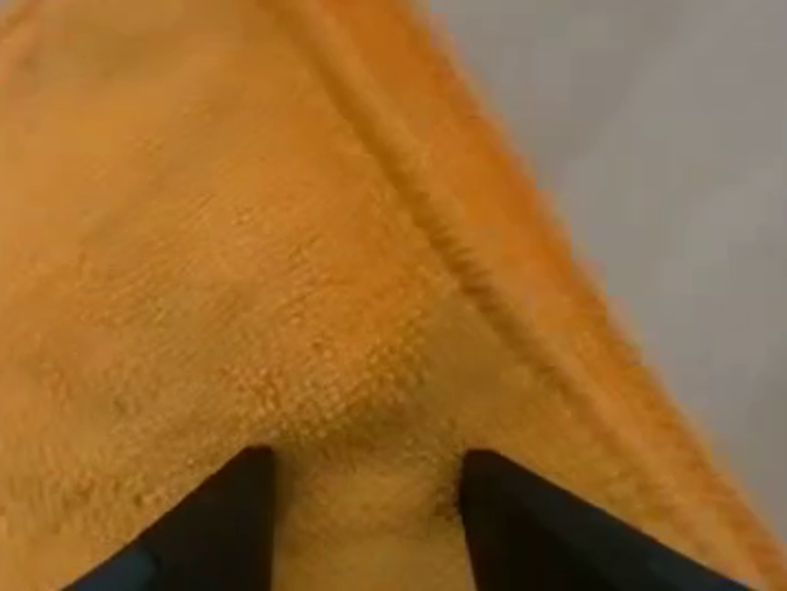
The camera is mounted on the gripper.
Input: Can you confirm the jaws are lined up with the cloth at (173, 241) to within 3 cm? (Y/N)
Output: N
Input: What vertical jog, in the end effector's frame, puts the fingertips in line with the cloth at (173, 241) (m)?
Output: 0.035 m up
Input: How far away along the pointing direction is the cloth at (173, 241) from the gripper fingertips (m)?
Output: 0.020 m
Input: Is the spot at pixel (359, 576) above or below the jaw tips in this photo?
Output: below
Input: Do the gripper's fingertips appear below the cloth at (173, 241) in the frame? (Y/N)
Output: Y
